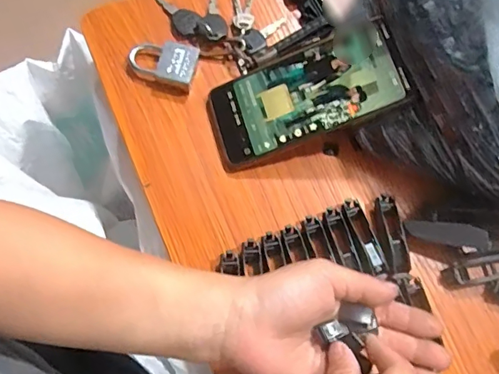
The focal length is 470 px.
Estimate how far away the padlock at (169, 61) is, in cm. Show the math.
Opposite edges: (128, 53), (195, 69)
Actual size across the view ≈ 6.2 cm
Size in pixels = sqrt((195 - 128)^2 + (69 - 53)^2) = 69 px
Depth = focal length * actual size / size in pixels = 470 * 6.2 / 69 = 42.2 cm
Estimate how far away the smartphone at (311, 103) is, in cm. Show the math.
Opposite edges: (213, 128), (401, 57)
Actual size across the view ≈ 17.0 cm
Size in pixels = sqrt((401 - 213)^2 + (128 - 57)^2) = 201 px
Depth = focal length * actual size / size in pixels = 470 * 17.0 / 201 = 39.8 cm
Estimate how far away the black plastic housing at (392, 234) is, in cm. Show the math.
Opposite edges: (380, 195), (405, 273)
Actual size across the view ≈ 6.9 cm
Size in pixels = sqrt((405 - 380)^2 + (273 - 195)^2) = 82 px
Depth = focal length * actual size / size in pixels = 470 * 6.9 / 82 = 39.5 cm
